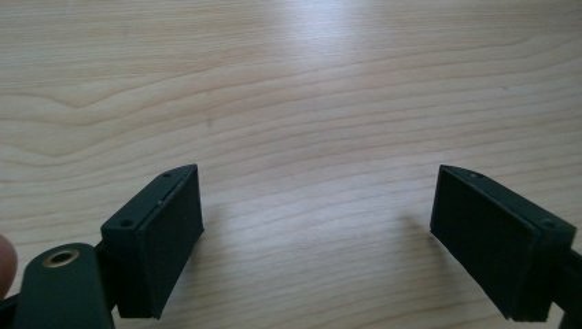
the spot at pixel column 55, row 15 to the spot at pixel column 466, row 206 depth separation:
9 centimetres.
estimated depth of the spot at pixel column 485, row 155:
12 centimetres.
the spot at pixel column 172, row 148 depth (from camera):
12 centimetres.
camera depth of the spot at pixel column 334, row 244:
11 centimetres.
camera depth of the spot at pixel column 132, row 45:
15 centimetres.
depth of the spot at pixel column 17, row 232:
11 centimetres.
